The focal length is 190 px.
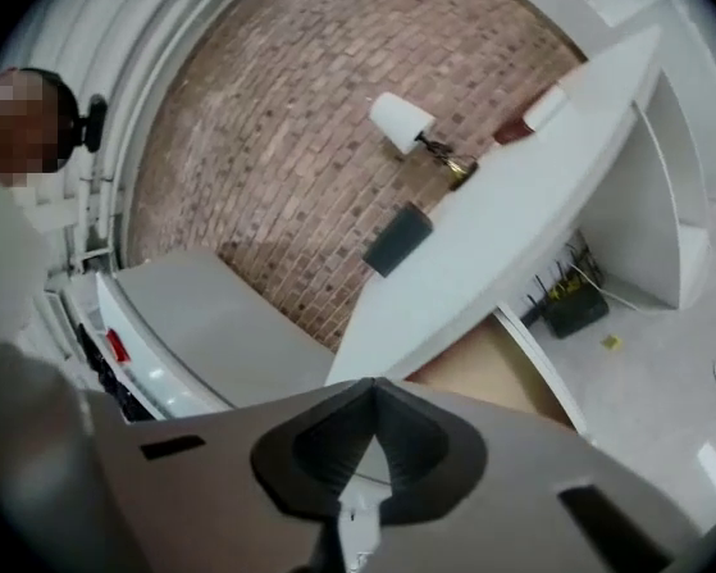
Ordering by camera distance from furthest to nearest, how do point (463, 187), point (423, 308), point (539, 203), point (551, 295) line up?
point (551, 295), point (463, 187), point (423, 308), point (539, 203)

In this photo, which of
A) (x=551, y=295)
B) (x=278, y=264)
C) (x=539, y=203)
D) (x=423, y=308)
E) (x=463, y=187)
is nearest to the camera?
(x=539, y=203)

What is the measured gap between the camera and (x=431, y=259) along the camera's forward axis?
0.355m

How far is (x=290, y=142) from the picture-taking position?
2.283ft

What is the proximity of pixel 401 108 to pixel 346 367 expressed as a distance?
0.716 m

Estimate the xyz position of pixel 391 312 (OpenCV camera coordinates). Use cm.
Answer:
(6.1, 4.7, 35.1)

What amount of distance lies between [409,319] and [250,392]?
23.38 inches

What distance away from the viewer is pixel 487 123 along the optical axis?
53.3 cm

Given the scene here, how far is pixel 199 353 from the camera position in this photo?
523 millimetres

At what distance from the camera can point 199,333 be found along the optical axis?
1.854ft

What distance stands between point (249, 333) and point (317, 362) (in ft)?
1.044

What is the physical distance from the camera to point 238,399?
509 millimetres

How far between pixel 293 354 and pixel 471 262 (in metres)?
0.780

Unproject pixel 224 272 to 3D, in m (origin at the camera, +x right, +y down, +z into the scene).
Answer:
(-0.643, -0.067, 0.846)

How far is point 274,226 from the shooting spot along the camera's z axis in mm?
844

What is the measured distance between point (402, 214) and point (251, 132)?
2.727 feet

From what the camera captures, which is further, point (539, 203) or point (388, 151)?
point (388, 151)

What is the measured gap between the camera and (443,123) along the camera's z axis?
0.573 metres

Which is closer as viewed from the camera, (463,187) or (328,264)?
(463,187)

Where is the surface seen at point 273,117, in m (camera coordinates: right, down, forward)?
(-0.383, -0.734, 0.659)

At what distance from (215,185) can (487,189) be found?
1.152 m

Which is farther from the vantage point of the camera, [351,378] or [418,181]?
[418,181]

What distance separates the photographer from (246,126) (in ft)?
2.252
